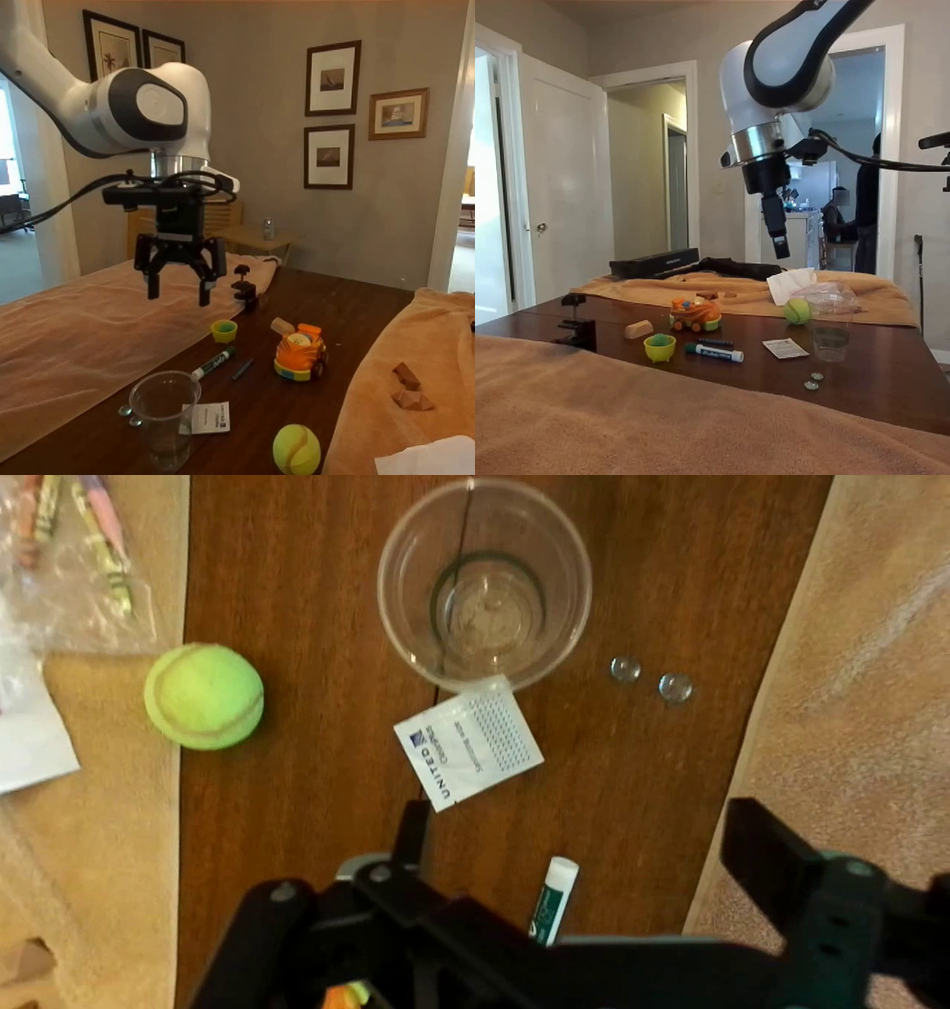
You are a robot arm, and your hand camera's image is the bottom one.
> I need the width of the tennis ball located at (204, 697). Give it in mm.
~70 mm.
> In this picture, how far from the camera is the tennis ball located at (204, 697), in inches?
~12 in.
